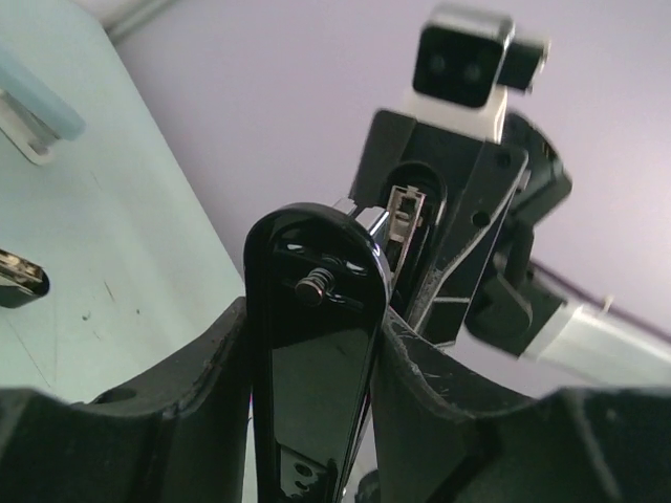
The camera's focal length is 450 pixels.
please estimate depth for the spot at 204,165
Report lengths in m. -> 0.765 m
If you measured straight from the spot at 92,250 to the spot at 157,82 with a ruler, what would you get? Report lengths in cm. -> 45.8 cm
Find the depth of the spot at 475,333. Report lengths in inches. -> 12.6 in
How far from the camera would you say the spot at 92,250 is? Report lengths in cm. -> 41.1 cm
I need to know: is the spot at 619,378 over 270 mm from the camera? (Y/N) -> Y
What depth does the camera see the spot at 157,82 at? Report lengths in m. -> 0.757 m
